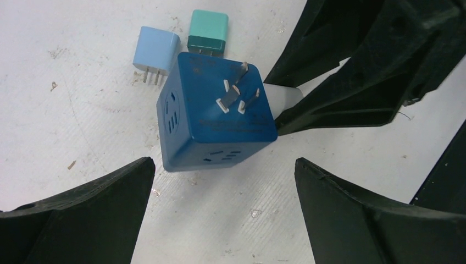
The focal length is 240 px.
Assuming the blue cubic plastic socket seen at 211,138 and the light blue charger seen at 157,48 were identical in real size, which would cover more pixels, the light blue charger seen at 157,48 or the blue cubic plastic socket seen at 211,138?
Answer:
the blue cubic plastic socket
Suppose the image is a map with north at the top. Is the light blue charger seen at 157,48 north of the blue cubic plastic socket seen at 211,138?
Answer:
yes
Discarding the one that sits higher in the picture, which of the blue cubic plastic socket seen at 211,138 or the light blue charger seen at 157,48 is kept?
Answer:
the blue cubic plastic socket
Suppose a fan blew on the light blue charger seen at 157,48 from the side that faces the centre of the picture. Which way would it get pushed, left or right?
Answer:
left
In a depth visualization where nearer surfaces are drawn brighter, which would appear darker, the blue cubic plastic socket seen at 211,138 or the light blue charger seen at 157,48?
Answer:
the light blue charger
